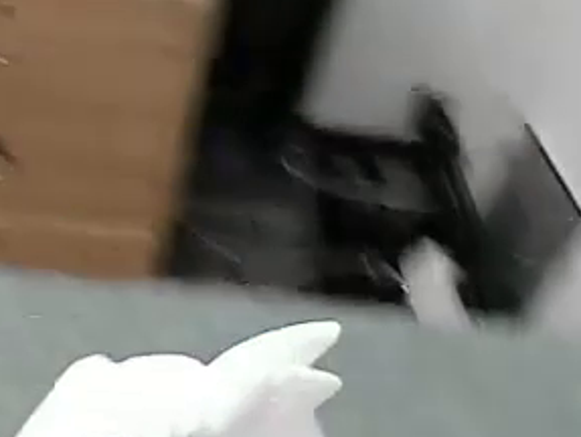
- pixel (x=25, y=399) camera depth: 20.1 in
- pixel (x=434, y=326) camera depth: 24.6 in
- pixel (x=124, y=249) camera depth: 60.4 in
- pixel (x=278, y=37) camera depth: 73.0 in
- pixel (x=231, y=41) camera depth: 72.8 in
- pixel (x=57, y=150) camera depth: 55.1 in
